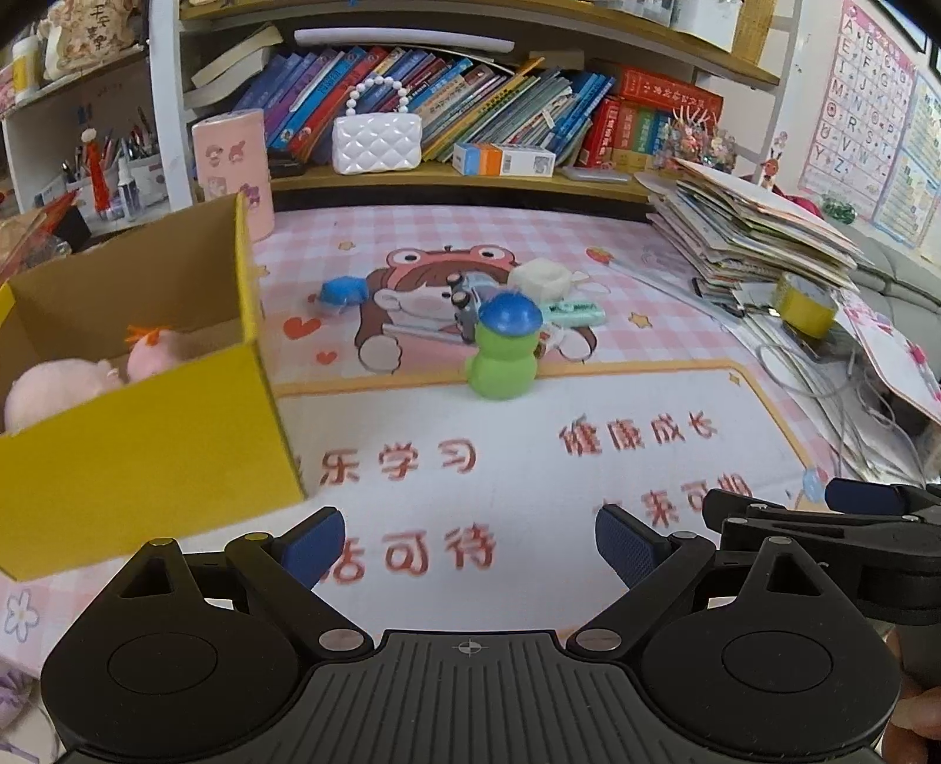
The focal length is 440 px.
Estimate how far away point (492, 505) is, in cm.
26.0
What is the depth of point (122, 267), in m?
0.263
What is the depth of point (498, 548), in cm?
24.0
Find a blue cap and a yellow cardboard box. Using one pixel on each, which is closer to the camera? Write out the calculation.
Blue cap: pixel (511, 314), depth ≈ 27.4 cm
Yellow cardboard box: pixel (181, 452), depth ≈ 17.4 cm
Compare the depths: 17.4 < 27.4
Answer: yellow cardboard box
